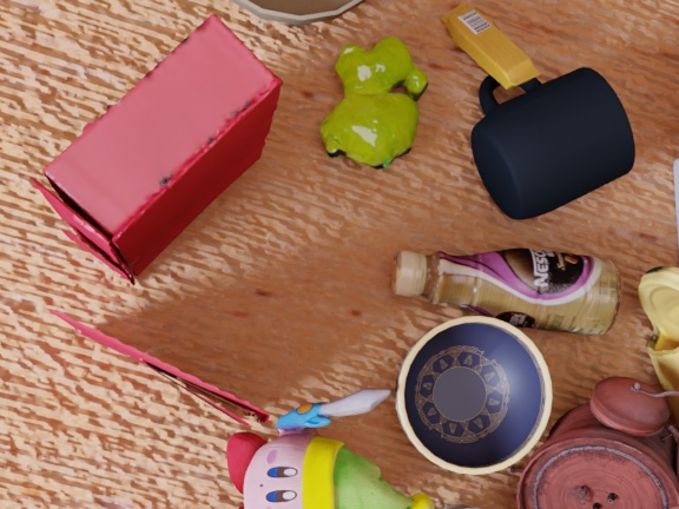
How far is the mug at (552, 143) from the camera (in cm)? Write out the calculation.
Endpoints: (470, 143), (635, 143)
True size ≈ 12.2 cm
Apparent size = 635 - 470 = 165 px
Focal length ≈ 1080 px
Distance from the camera = focal length * true size / apparent size = 1080 * 12.2 / 165 = 79.9 cm
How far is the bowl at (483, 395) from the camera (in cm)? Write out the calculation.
Endpoints: (473, 316), (473, 475)
True size ≈ 11.7 cm
Apparent size = 475 - 316 = 159 px
Distance from the camera = focal length * true size / apparent size = 1080 * 11.7 / 159 = 79.5 cm
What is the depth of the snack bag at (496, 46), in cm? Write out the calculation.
Endpoints: (449, 11), (527, 82)
True size ≈ 7.8 cm
Apparent size = sqrt((527 - 449)^2 + (82 - 11)^2) = 105 px
Distance from the camera = focal length * true size / apparent size = 1080 * 7.8 / 105 = 80.2 cm
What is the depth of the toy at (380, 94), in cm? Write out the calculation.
Endpoints: (391, 37), (360, 164)
True size ≈ 9.5 cm
Apparent size = sqrt((391 - 360)^2 + (164 - 37)^2) = 131 px
Distance from the camera = focal length * true size / apparent size = 1080 * 9.5 / 131 = 78.3 cm
